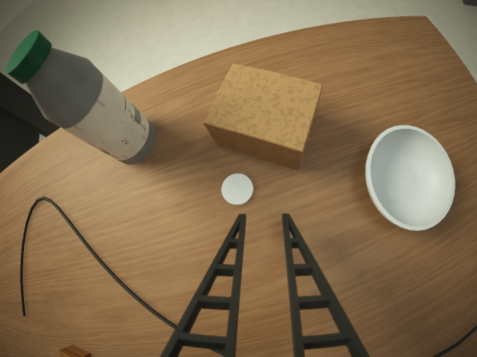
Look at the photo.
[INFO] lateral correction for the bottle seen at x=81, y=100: Left
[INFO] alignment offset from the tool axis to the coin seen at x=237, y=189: Left by 21 millimeters and up by 1 millimeter
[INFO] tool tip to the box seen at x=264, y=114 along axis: 29 millimeters
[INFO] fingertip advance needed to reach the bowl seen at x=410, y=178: 30 millimeters
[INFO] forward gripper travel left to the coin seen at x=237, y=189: 34 millimeters
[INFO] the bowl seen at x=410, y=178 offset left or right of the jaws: Right by 125 millimeters
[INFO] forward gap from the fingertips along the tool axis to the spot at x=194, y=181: 42 millimeters
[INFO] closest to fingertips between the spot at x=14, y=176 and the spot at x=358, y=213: The spot at x=358, y=213
